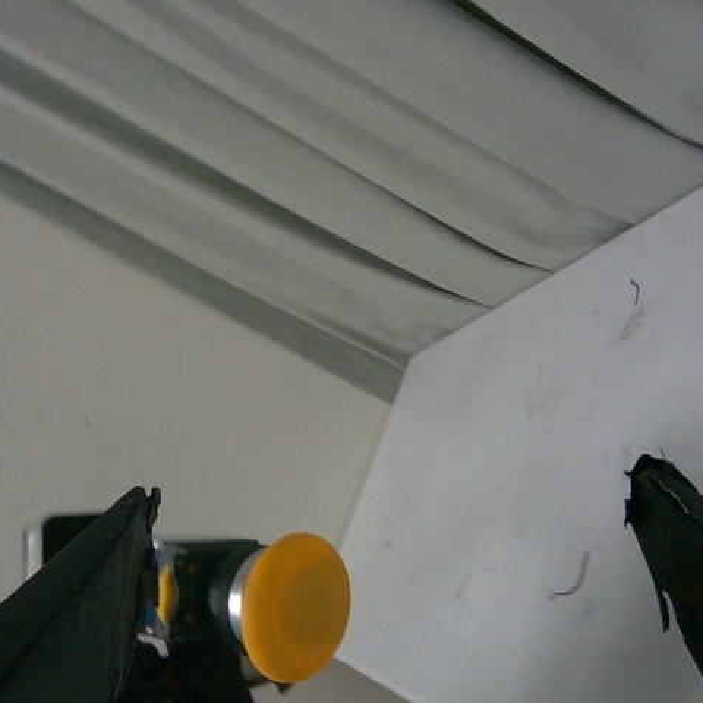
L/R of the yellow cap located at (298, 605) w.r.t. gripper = Left
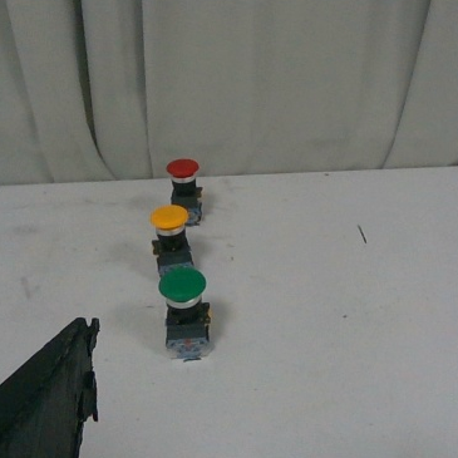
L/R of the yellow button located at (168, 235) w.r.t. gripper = Left
